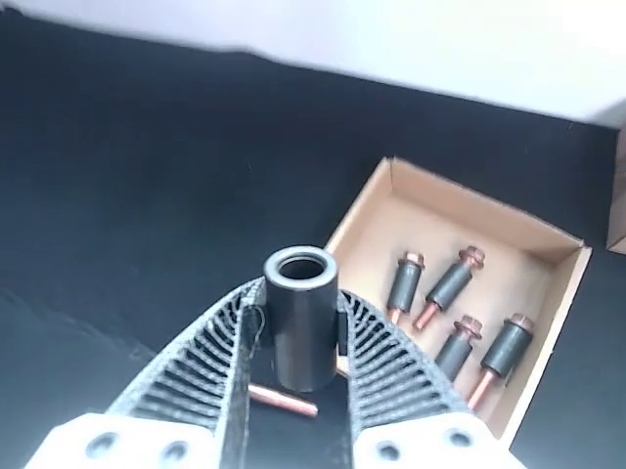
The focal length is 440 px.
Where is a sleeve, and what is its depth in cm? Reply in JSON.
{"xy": [301, 317], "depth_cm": 11.7}
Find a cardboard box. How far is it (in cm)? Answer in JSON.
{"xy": [562, 256], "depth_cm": 31.1}
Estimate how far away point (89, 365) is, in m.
0.344
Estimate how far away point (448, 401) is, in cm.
8.5
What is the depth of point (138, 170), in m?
0.409
